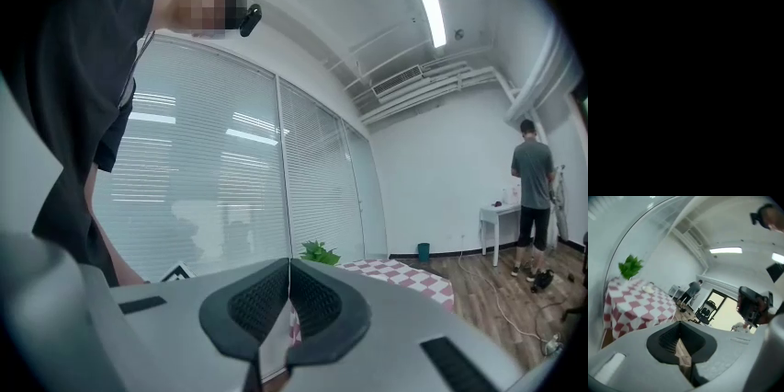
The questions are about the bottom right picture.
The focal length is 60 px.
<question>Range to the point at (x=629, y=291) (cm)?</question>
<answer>About 37.0 centimeters.</answer>
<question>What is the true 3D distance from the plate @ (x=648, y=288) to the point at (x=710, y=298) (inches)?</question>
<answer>Somewhere around 126.6 inches.</answer>
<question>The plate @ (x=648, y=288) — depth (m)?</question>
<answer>That's 0.627 meters.</answer>
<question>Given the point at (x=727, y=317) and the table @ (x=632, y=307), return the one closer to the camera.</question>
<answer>Closer: the table @ (x=632, y=307)</answer>
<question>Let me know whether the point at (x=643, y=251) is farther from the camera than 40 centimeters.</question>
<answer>Yep.</answer>
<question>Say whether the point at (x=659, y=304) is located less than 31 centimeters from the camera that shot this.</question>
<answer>Nope.</answer>
